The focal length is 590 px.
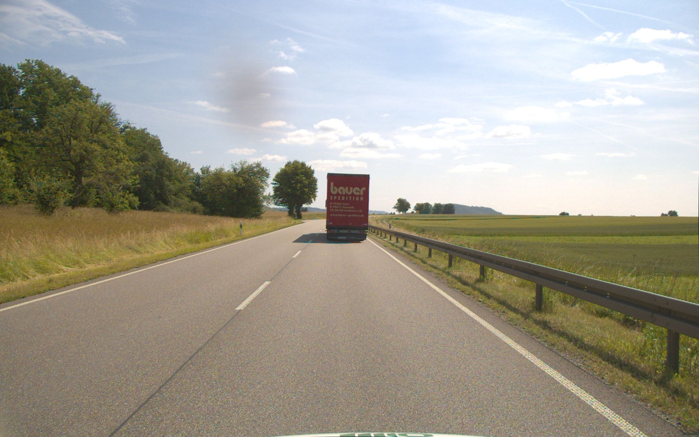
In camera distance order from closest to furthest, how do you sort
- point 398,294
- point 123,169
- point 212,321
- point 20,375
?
point 20,375, point 212,321, point 398,294, point 123,169

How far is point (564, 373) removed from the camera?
5872 millimetres

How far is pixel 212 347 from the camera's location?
22.2 feet

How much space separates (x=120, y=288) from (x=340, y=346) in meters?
7.16

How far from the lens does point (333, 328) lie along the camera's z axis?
802cm

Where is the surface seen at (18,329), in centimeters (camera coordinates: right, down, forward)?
(-453, 147, 792)

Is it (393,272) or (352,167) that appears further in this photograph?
(352,167)

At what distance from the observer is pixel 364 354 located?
6.66 metres

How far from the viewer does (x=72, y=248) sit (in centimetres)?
2077

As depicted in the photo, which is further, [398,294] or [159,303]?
[398,294]

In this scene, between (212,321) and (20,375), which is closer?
(20,375)

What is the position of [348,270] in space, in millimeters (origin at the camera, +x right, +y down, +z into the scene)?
(-181, 1502, 16578)

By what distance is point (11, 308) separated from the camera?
9.62m

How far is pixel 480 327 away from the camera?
829cm

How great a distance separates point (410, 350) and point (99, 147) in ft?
187

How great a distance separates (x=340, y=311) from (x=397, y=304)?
1.13 metres

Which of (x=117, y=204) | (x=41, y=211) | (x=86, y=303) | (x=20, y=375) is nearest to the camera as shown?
(x=20, y=375)

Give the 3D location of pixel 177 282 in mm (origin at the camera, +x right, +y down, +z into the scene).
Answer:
(-4033, 1462, 13324)

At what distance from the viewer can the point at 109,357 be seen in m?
6.36

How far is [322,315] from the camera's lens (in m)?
9.03

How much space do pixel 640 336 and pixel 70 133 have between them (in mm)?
58427

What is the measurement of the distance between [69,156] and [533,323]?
56974 mm

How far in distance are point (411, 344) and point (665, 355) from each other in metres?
2.75
